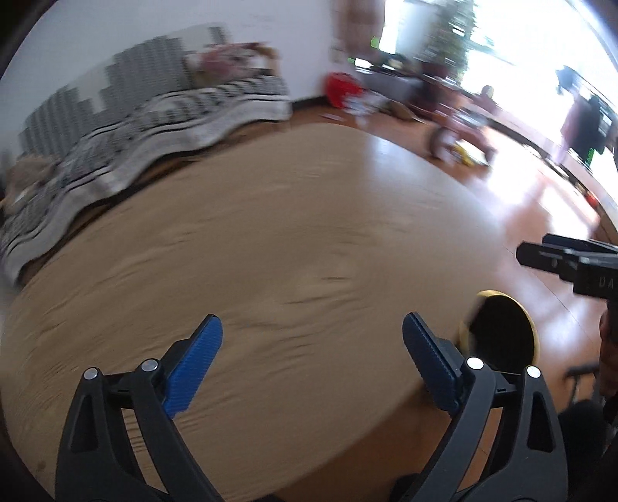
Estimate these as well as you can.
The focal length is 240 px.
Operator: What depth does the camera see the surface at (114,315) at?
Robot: Around 228 mm.
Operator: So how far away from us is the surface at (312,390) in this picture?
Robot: Around 186 mm.
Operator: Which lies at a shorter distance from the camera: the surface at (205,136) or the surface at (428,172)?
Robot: The surface at (428,172).
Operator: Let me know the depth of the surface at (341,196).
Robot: Around 353 mm.
